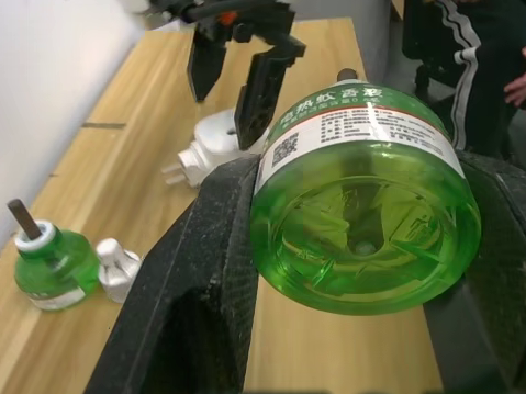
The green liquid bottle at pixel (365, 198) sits 7.4 cm from the camera.
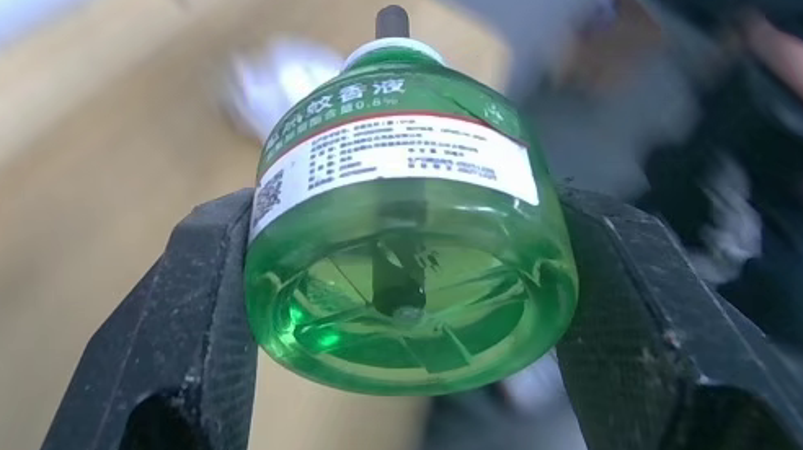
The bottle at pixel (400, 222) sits 6.8 cm from the camera.
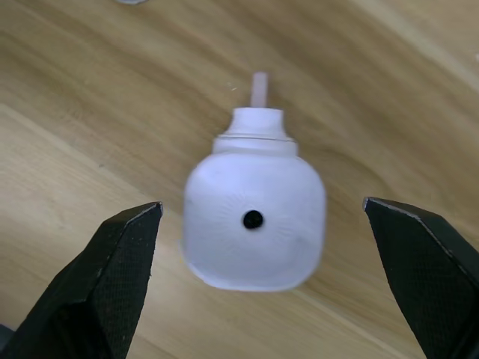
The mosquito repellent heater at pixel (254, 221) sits 10.5 cm from the camera.
